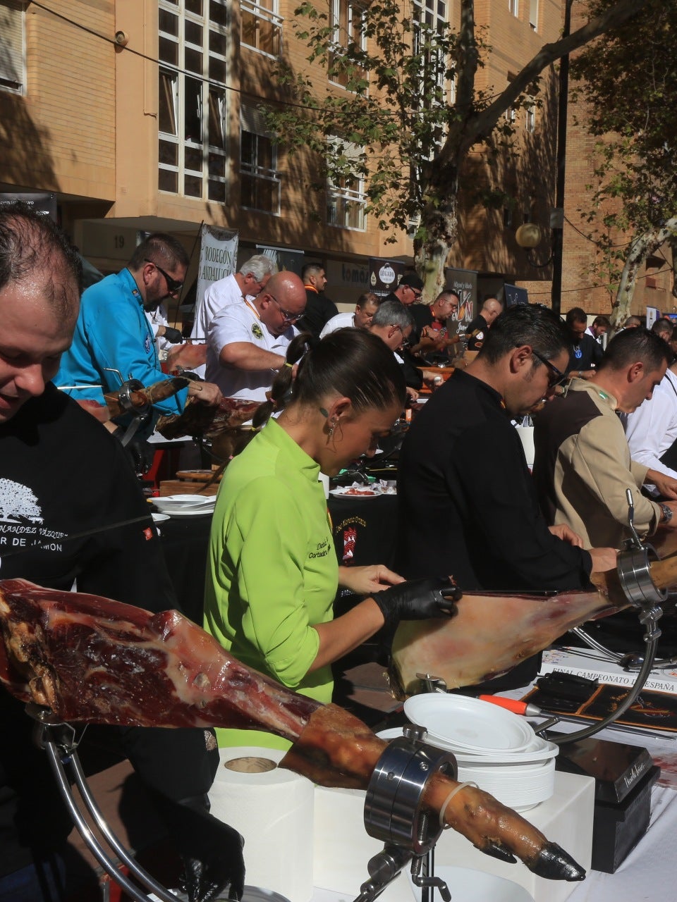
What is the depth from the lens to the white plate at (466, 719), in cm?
198.6
